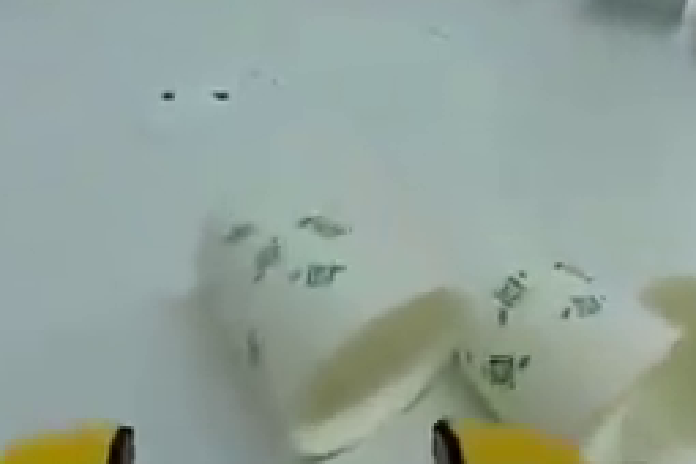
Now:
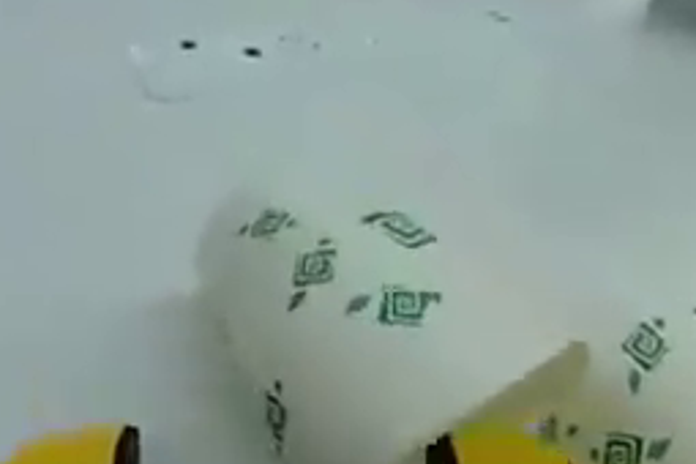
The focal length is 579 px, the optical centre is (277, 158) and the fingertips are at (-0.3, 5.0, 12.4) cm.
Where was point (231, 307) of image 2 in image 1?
[221, 299]
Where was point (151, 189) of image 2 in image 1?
[148, 214]
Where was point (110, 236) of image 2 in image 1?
[119, 253]
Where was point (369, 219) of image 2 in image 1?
[304, 222]
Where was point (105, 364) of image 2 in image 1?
[116, 360]
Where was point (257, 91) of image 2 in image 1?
[228, 125]
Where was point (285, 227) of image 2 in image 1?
[248, 235]
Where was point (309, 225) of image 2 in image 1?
[264, 230]
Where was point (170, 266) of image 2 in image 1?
[168, 271]
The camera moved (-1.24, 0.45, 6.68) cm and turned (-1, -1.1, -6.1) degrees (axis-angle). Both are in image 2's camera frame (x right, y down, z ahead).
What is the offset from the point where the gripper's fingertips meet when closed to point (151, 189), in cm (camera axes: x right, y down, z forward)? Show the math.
Match in image 1: (148, 214)
Lens distortion: small
Corrected for the turn = (148, 214) rotated by (1, 1.1, 6.1) degrees = (155, 190)
Shift in x = 155 - 151 = 4 px, too small to triangulate
Depth ≈ 21.9 cm
Right of the camera = (x - centre x) · depth / focal length = (151 - 277) · 21.9 / 579 = -4.8 cm
Down from the camera = (y - centre y) · depth / focal length = (189 - 158) · 21.9 / 579 = 1.2 cm
Offset = (right, down, depth) - fingertips = (-4.8, 1.2, 21.9) - (-0.3, 5.0, 12.4) = (-4.5, -3.8, 9.5) cm
Between the fingers? no
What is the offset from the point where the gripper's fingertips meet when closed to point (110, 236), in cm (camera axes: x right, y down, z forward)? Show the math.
Match in image 1: (119, 253)
Lens distortion: too large to triangulate
Depth ≈ 19.7 cm
Right of the camera ≈ -5.9 cm
Down from the camera ≈ 2.7 cm
Offset = (right, down, depth) - fingertips = (-5.9, 2.7, 19.7) - (-0.3, 5.0, 12.4) = (-5.6, -2.3, 7.3) cm
Between the fingers? no
